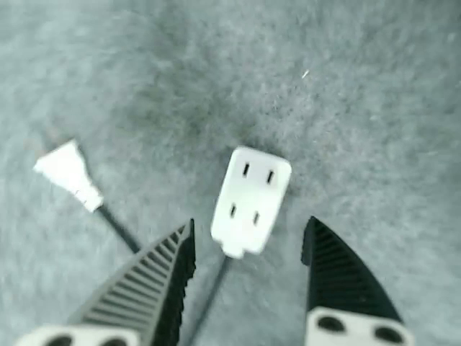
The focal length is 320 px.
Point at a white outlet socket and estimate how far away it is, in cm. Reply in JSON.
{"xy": [252, 197], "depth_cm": 15.9}
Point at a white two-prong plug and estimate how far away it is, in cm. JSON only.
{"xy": [68, 174], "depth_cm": 18.7}
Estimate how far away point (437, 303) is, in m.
0.17
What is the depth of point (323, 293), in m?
0.09
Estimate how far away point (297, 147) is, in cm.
17.0
